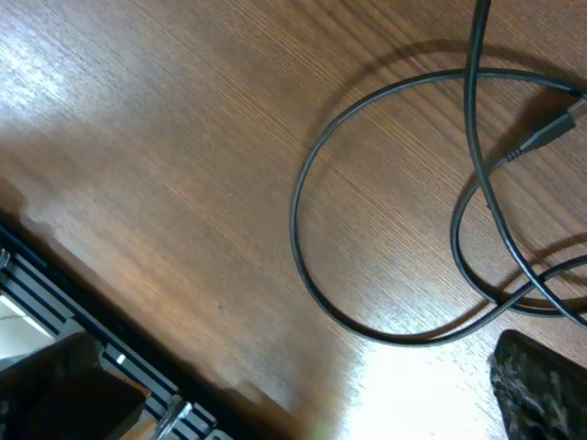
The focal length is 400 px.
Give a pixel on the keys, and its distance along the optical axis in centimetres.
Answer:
not in this picture
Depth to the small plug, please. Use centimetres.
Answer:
around 24.5 cm
